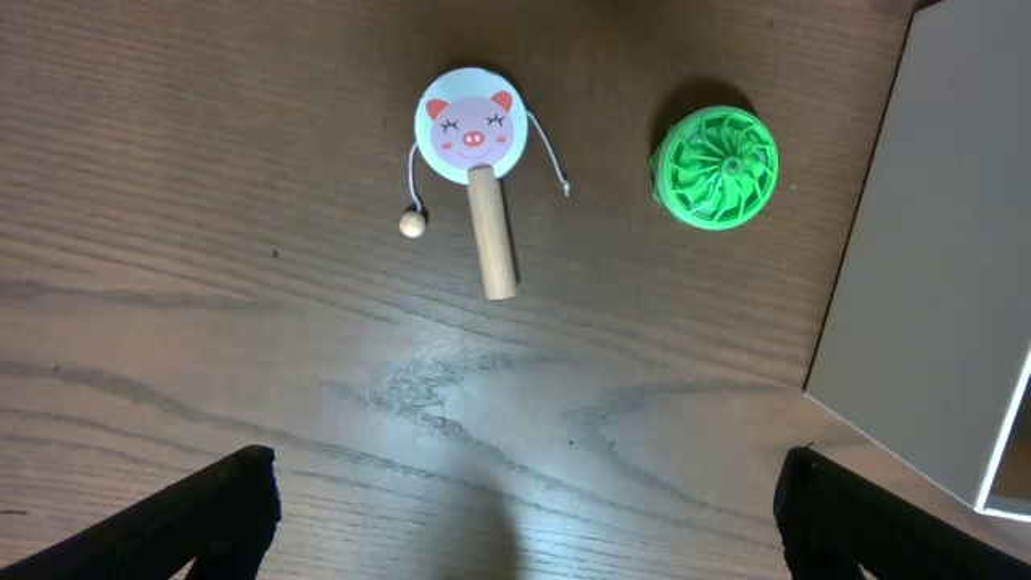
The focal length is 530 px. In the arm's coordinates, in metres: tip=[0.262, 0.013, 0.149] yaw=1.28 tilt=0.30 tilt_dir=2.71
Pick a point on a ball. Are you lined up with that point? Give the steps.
Ball: at (413, 223)
Going straight down, the gripper lands at: (502, 307)
Error right in the image ≈ -0.042 m
Error up in the image ≈ 0.041 m
Image right, in the arm's axes = (cos(yaw), sin(yaw)) = (cos(1.28), sin(1.28)) = (0.287, 0.958)
Image up, in the arm's axes = (-sin(yaw), cos(yaw)) = (-0.958, 0.287)
Move = error right · image right + error up · image up = -0.042 · (0.287, 0.958) + 0.041 · (-0.958, 0.287) = (-0.051, -0.028) m
New position = tip + move = (0.262, 0.013) + (-0.051, -0.028) = (0.211, -0.015) m
Distance to move = √((-0.051)² + (-0.028)²) = 0.058 m
Lined up (within 0.02 m)? 0.058 ≥ 0.02, so no
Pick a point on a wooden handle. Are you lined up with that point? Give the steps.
Wooden handle: at (485, 187)
Going straight down, the gripper lands at: (502, 307)
Error right in the image ≈ -0.009 m
Error up in the image ≈ 0.057 m
Image right, in the arm's axes = (cos(yaw), sin(yaw)) = (cos(1.28), sin(1.28)) = (0.287, 0.958)
Image up, in the arm's axes = (-sin(yaw), cos(yaw)) = (-0.958, 0.287)
Move = error right · image right + error up · image up = -0.009 · (0.287, 0.958) + 0.057 · (-0.958, 0.287) = (-0.057, 0.008) m
New position = tip + move = (0.262, 0.013) + (-0.057, 0.008) = (0.205, 0.021) m
Distance to move = √((-0.057)² + 0.008²) = 0.058 m
Lined up (within 0.02 m)? 0.058 ≥ 0.02, so no
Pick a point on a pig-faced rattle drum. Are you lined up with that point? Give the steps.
Pig-faced rattle drum: at (471, 113)
Going straight down, the gripper lands at: (502, 307)
Error right in the image ≈ -0.015 m
Error up in the image ≈ 0.089 m
Image right, in the arm's axes = (cos(yaw), sin(yaw)) = (cos(1.28), sin(1.28)) = (0.287, 0.958)
Image up, in the arm's axes = (-sin(yaw), cos(yaw)) = (-0.958, 0.287)
Move = error right · image right + error up · image up = -0.015 · (0.287, 0.958) + 0.089 · (-0.958, 0.287) = (-0.090, 0.011) m
New position = tip + move = (0.262, 0.013) + (-0.090, 0.011) = (0.172, 0.024) m
Distance to move = √((-0.090)² + 0.011²) = 0.091 m
Lined up (within 0.02 m)? 0.091 ≥ 0.02, so no
